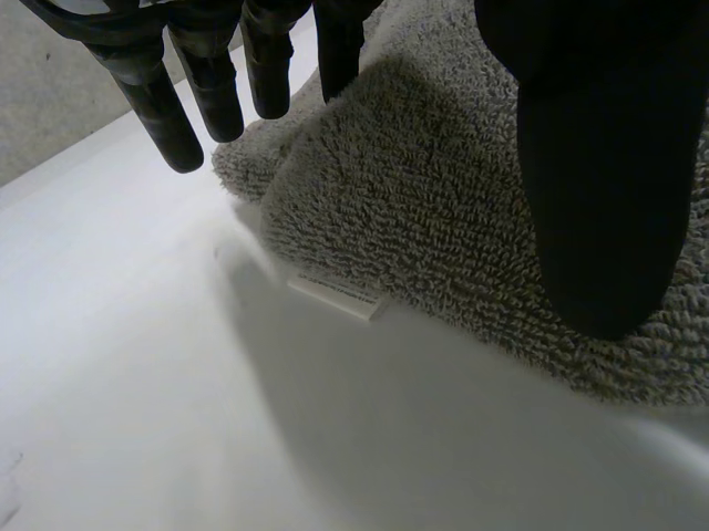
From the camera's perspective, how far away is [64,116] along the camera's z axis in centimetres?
58.6

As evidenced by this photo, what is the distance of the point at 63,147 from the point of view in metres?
0.599

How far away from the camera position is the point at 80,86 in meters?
0.578

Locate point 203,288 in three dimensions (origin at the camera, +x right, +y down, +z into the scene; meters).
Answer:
(-0.075, 0.009, 0.213)

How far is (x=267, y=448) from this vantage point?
144 millimetres

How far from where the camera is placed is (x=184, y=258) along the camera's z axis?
23.5cm

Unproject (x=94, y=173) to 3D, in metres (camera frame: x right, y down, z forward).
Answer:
(-0.256, -0.094, 0.423)

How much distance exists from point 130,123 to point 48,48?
14.4cm

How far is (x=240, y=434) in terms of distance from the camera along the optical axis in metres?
0.151

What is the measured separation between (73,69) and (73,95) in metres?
0.034

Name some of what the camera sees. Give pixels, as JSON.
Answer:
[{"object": "white label", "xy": [335, 297]}, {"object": "towel", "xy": [443, 211]}]

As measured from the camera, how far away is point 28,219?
15.73 inches

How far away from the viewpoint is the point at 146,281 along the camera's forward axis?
23.2 centimetres
